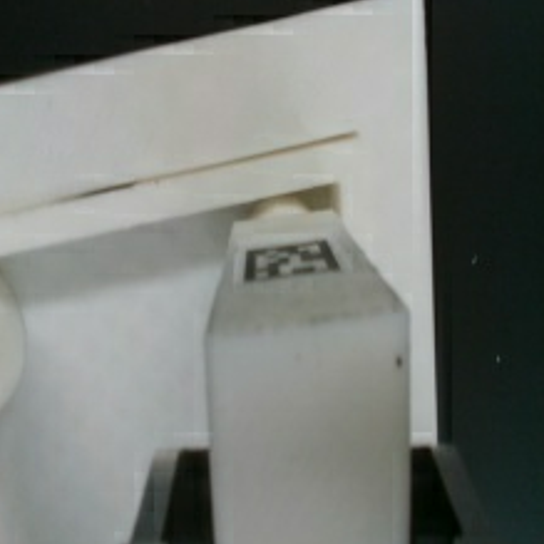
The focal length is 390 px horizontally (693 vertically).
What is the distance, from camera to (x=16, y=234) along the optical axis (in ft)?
0.40

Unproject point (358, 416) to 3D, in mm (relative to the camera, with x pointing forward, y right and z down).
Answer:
(60, 13, 13)

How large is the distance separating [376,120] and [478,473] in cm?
10.0

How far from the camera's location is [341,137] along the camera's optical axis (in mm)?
119

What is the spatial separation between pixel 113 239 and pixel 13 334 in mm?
40

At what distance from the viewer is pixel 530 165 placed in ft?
0.48

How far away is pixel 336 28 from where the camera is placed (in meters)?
0.12

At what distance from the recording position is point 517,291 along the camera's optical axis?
6.02 inches

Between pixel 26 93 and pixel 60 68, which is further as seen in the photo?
pixel 60 68

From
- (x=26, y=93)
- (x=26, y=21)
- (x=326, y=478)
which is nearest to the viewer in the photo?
(x=326, y=478)

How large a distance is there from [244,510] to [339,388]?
0.02 metres

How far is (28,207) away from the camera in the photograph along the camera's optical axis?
0.12m

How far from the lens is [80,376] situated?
0.513 feet

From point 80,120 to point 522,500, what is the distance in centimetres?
18.6

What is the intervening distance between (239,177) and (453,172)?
0.272ft

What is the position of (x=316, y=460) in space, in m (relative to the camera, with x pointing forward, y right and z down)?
(0.061, 0.007, 0.016)

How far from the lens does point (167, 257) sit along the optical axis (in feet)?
0.49

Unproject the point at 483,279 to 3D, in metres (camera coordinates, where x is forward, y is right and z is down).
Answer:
(0.152, 0.082, 0.002)

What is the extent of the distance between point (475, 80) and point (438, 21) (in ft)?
0.06

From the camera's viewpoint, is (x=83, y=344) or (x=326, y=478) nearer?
(x=326, y=478)

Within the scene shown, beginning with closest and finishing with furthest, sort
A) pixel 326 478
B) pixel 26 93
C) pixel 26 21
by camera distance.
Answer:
1. pixel 326 478
2. pixel 26 93
3. pixel 26 21

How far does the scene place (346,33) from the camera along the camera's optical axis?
11.6 cm
